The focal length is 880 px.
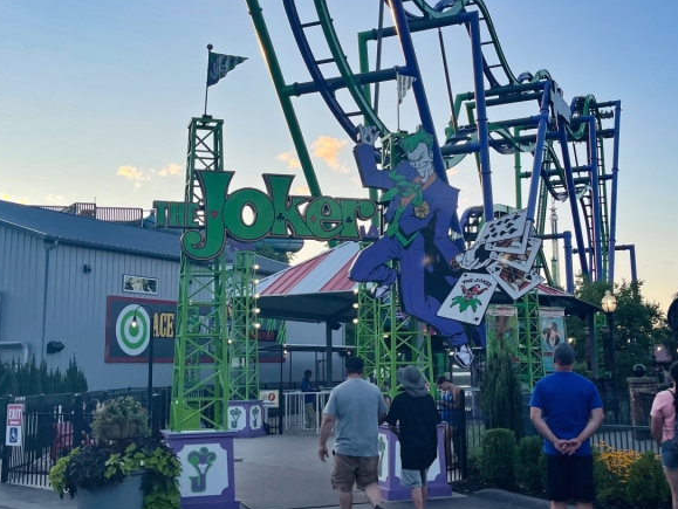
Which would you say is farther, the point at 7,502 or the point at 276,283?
the point at 276,283

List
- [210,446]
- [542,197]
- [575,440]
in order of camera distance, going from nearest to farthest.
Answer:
[575,440], [210,446], [542,197]

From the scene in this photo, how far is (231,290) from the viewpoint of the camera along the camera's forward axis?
22.8m

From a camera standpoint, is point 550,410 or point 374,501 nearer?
point 550,410

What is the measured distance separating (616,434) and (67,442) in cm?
832

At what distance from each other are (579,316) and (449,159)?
31.6 feet

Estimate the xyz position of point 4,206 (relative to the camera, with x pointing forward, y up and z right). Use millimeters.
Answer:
(32138, 1749, -11895)

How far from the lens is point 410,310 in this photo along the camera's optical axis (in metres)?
13.5

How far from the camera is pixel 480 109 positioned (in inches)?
1164

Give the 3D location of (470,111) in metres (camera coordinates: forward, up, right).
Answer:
(37.23, 6.14, 5.64)

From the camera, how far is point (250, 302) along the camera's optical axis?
22883 millimetres

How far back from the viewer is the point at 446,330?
13.9 m

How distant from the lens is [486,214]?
28.4 m

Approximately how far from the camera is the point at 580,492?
717cm

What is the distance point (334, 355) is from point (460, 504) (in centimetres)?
3199

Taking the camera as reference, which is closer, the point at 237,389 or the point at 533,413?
the point at 533,413

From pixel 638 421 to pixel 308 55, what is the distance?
46.4 ft

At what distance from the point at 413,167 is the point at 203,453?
5.65 m

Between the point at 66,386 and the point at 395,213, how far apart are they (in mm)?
15093

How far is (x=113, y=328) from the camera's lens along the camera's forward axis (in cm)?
2852

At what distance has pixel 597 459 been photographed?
1008 cm

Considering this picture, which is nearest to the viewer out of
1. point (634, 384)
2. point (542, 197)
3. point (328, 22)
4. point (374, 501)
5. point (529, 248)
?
point (374, 501)

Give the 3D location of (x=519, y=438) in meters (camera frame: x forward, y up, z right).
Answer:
(12.00, -2.50, 2.46)
